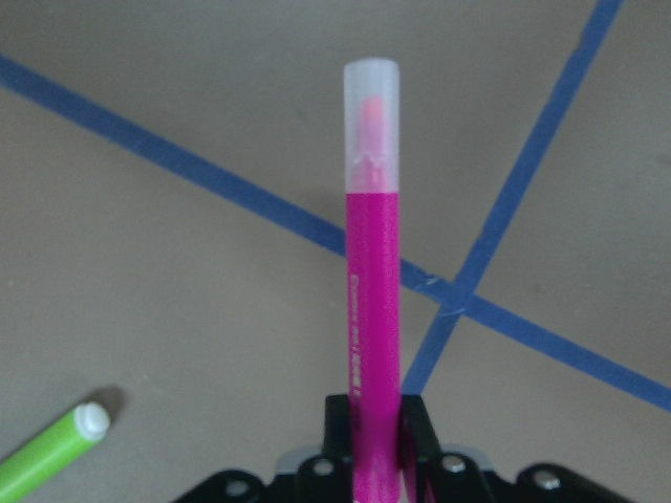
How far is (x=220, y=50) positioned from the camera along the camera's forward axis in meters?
0.180

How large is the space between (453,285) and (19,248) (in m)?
0.166

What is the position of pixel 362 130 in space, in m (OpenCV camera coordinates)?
(0.007, -0.035, 0.138)

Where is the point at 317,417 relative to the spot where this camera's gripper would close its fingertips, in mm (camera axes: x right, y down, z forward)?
(-20, 9, 36)

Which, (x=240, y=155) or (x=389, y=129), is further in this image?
(x=240, y=155)

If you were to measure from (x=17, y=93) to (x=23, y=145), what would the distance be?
18 mm

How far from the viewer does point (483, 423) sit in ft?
0.677

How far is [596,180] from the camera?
20.2 centimetres

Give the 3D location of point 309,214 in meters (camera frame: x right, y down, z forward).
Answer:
(-0.010, -0.015, 0.189)

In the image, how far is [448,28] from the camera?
18.9 cm

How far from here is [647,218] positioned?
207 millimetres

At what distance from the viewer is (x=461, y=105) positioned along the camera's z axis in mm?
193

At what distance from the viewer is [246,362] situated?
0.191 metres

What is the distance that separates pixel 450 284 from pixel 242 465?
111 mm

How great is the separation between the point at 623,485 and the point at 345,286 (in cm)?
15.7

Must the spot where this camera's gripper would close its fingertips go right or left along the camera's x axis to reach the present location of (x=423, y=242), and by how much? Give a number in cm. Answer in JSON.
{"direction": "right", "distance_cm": 2.2}

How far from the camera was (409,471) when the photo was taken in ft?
0.442

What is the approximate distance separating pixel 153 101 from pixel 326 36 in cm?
6.9

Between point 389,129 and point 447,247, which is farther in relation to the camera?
point 447,247

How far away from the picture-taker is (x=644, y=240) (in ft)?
0.680

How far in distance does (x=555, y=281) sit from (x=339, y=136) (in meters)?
0.108

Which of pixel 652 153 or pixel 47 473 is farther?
pixel 652 153

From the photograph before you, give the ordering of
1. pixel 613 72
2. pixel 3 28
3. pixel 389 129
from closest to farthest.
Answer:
pixel 389 129, pixel 3 28, pixel 613 72

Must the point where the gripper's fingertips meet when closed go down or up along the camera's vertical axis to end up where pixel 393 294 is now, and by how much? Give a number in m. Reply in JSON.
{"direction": "up", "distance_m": 0.046}

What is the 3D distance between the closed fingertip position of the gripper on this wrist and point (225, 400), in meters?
0.064

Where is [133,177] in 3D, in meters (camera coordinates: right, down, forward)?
(-0.075, -0.028, 0.180)

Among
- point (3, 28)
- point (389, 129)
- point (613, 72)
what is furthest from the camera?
point (613, 72)
